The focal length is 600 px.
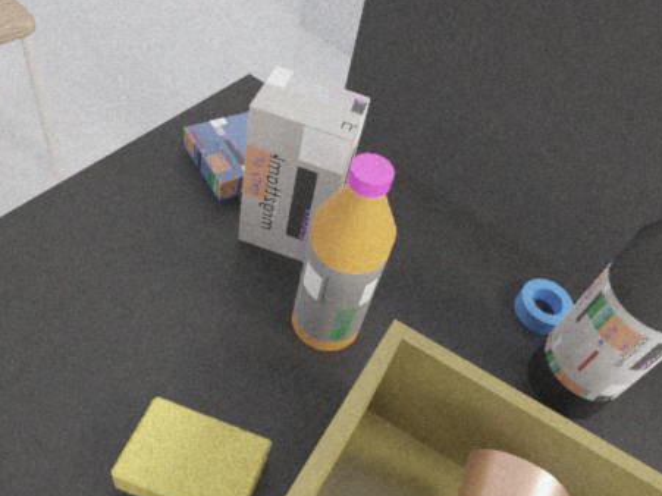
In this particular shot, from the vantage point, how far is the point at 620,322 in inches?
17.19

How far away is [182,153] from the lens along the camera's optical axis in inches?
25.98

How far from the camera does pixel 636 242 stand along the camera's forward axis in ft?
1.375

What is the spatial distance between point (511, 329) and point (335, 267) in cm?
23.3

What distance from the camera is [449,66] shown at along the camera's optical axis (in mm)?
908

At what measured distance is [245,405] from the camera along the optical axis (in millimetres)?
498

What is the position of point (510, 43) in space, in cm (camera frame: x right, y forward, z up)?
(25.2, 82.7, 28.8)

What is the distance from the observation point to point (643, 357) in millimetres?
447

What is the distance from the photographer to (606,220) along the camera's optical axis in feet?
2.945

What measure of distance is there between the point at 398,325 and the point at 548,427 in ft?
0.393

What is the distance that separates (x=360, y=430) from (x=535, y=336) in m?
0.207

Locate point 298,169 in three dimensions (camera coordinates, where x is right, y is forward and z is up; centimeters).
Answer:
(-2.7, 50.5, 6.6)

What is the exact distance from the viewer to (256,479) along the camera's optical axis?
1.415 ft
